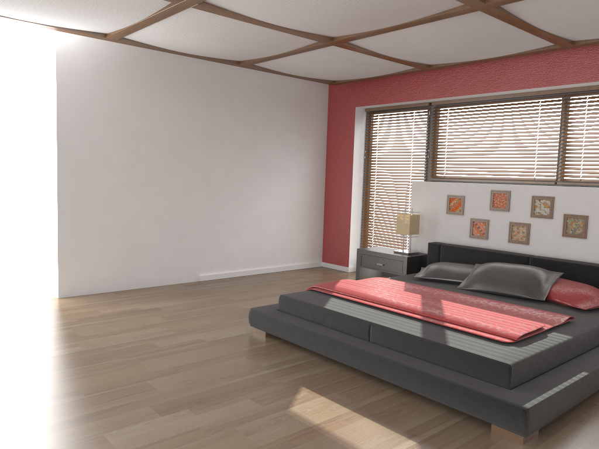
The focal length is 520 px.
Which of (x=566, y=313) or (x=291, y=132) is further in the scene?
(x=291, y=132)

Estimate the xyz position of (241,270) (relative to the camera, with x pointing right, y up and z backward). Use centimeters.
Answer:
(-70, -55, -620)

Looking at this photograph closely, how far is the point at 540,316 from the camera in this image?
11.3ft

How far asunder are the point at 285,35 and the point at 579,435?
3.46 metres

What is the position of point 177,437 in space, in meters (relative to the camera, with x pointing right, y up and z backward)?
(-0.56, -0.98, -2.38)

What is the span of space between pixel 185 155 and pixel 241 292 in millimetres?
1598

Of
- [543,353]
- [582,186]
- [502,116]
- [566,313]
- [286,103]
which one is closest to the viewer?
[543,353]

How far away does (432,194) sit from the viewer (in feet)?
18.3

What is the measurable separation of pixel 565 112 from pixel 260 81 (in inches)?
129

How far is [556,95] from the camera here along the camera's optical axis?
4.88 meters

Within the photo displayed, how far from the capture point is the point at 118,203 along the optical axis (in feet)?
16.9

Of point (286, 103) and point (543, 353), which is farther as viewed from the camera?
point (286, 103)

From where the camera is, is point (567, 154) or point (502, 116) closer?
point (567, 154)

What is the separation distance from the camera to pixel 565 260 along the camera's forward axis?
174 inches

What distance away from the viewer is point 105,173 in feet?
16.5

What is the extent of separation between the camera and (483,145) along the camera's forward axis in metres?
5.41

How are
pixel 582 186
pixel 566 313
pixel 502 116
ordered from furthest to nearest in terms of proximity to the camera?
pixel 502 116, pixel 582 186, pixel 566 313

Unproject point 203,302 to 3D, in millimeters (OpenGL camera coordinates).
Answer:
(-900, -735, -4880)

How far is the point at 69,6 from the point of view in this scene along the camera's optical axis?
11.7 feet

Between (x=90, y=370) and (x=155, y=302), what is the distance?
1697 millimetres

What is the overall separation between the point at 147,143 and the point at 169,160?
0.29 metres

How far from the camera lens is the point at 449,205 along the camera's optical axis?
5430mm

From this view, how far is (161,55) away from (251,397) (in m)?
3.81
